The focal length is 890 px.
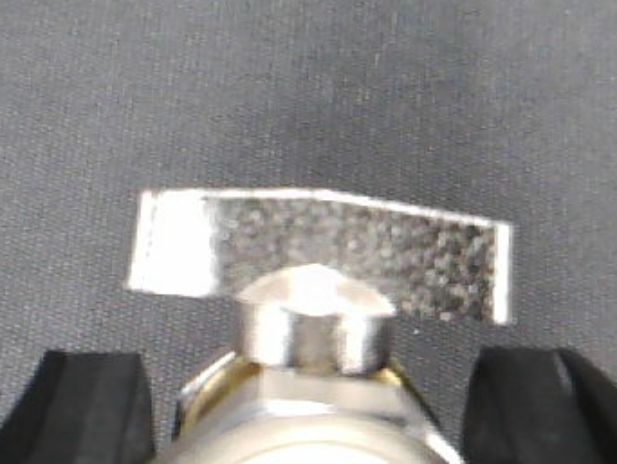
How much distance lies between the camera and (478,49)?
301mm

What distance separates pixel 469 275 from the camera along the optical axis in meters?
0.11

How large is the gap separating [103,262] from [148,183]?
29 millimetres

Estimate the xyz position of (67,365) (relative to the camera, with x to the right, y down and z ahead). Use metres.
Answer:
(-0.028, 0.015, 0.105)

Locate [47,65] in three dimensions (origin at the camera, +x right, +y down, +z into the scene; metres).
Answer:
(-0.087, -0.056, 0.297)

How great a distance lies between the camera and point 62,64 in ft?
0.98

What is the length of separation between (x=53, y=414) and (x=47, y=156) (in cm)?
20.7

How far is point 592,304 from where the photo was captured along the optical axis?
28.5 centimetres

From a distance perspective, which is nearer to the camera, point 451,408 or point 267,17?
point 451,408

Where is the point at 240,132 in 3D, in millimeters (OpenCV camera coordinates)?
(-22, -33, 294)

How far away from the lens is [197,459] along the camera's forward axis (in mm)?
88

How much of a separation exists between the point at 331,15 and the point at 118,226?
0.331ft

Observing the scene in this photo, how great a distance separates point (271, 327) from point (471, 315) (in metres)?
0.03

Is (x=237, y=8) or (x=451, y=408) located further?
(x=237, y=8)

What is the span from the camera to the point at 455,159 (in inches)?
11.56

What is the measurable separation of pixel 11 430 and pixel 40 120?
214 mm

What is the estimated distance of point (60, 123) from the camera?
0.29 metres

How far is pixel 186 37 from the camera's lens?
0.985 feet

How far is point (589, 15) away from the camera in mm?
304

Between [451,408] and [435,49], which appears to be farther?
[435,49]
